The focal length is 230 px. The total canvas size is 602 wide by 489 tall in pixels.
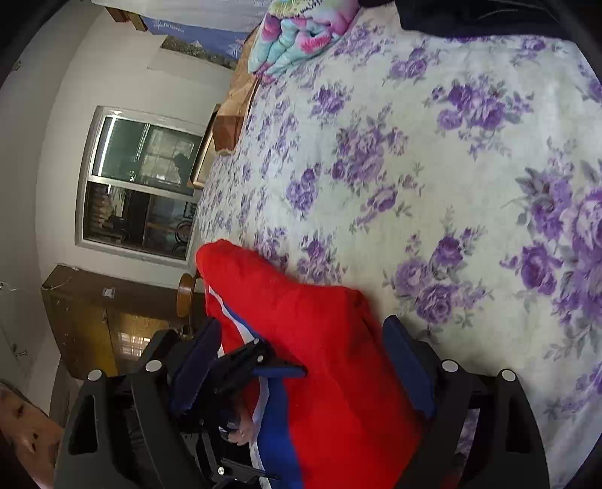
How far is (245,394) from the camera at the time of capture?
9.11 inches

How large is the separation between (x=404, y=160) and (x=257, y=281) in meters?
0.161

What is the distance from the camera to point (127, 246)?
1.626 metres

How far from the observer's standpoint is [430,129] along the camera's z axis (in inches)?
4.43

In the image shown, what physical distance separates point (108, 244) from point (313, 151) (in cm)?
213.5

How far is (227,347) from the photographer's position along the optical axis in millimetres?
298

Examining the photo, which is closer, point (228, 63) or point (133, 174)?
point (228, 63)

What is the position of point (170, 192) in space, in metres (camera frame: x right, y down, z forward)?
(-1.088, -0.522, 1.628)

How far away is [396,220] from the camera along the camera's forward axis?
0.439 feet

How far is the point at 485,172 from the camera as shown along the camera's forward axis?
8.3 centimetres

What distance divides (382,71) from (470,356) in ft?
0.737

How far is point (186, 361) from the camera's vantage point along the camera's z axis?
74mm

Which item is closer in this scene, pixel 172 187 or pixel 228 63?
pixel 228 63

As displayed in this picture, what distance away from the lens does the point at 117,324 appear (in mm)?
1265

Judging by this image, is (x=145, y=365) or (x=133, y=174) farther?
(x=133, y=174)

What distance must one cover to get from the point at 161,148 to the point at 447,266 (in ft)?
6.399

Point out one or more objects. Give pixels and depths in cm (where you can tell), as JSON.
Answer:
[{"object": "window", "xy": [143, 181]}, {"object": "pants", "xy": [320, 339], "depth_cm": 13.6}, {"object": "wooden cabinet", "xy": [75, 312]}]

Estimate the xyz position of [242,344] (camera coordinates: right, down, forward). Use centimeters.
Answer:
(-8.0, 11.7, 28.3)
